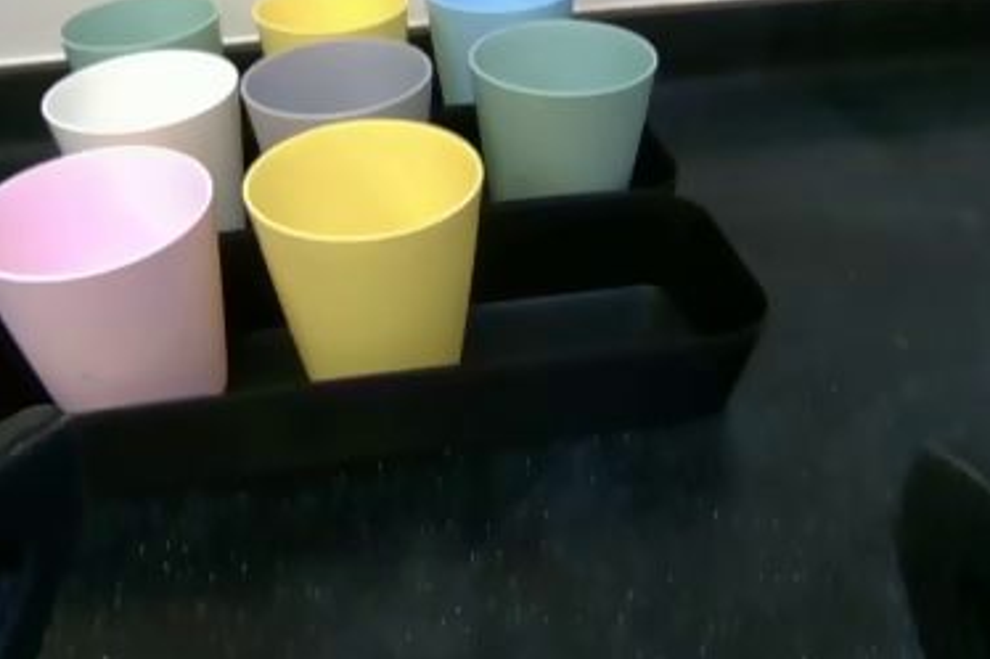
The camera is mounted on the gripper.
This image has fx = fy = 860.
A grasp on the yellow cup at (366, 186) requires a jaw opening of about 2.5 inches.
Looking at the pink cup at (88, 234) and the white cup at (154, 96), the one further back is the white cup.
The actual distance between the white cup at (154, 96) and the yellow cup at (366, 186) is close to 4.4 inches.
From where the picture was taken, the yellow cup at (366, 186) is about 11.9 inches away.
